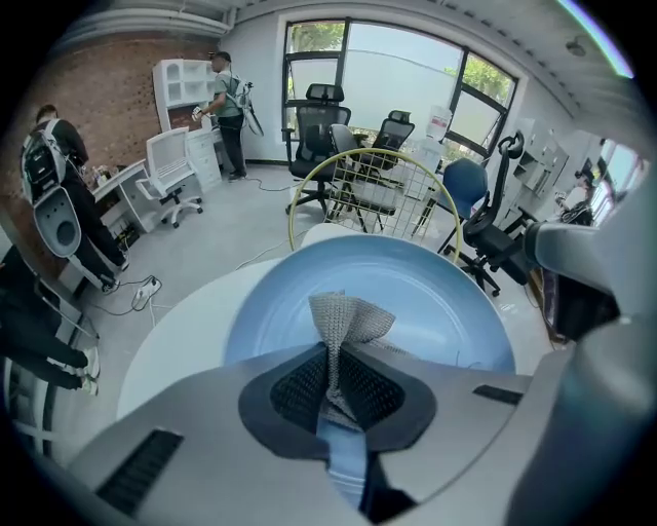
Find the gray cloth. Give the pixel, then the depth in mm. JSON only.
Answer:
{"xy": [348, 317], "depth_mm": 89}

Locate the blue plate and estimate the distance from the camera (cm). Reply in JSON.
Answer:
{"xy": [442, 298], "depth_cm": 15.3}

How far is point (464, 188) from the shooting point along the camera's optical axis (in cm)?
108.3

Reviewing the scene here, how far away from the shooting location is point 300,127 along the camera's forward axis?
113.7 cm

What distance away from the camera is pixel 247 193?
5.352 feet

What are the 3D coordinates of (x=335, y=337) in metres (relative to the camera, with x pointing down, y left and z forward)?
(0.041, -0.003, 0.084)

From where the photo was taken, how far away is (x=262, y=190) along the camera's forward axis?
5.565 feet

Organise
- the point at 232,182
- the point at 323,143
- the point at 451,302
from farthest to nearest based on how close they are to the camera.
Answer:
the point at 232,182 → the point at 323,143 → the point at 451,302

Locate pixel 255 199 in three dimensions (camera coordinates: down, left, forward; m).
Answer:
(-0.729, 0.830, 1.545)

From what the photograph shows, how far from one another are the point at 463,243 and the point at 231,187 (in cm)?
294.8

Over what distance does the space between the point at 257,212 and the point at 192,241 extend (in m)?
0.656

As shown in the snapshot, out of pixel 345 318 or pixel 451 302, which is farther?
pixel 451 302

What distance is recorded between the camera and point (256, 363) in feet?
0.244

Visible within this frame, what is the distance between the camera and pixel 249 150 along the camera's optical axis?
2.237 metres

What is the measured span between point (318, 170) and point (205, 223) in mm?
1398

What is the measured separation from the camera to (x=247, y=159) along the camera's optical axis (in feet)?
7.784

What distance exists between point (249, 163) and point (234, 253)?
2.384m

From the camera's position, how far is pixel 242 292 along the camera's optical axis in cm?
16.3

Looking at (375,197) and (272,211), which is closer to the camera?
(375,197)
